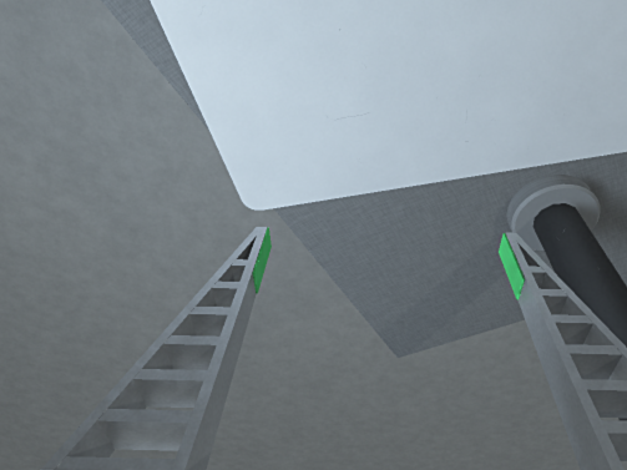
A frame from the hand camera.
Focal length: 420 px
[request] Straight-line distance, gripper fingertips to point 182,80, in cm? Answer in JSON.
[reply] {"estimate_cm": 30.4}
